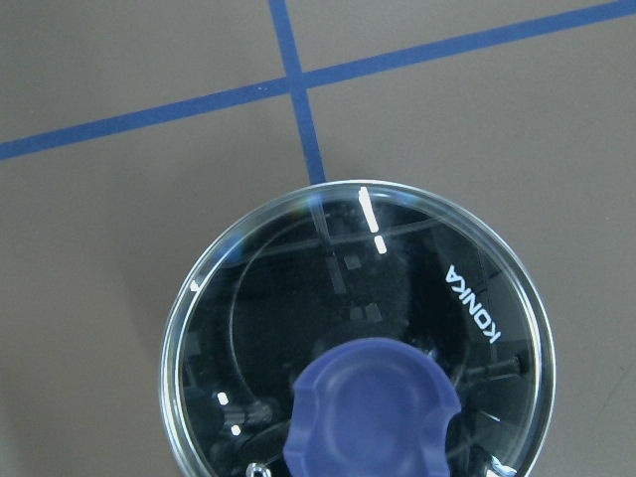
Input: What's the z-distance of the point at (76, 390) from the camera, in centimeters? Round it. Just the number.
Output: 29
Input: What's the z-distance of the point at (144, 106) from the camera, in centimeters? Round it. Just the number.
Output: 28
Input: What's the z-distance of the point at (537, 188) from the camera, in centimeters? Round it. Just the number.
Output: 29
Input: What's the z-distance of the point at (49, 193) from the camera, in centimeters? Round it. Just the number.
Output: 29
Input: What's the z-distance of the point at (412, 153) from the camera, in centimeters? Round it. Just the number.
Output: 29
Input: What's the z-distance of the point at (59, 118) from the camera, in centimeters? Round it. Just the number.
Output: 28
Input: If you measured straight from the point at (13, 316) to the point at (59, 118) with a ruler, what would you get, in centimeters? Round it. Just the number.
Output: 13
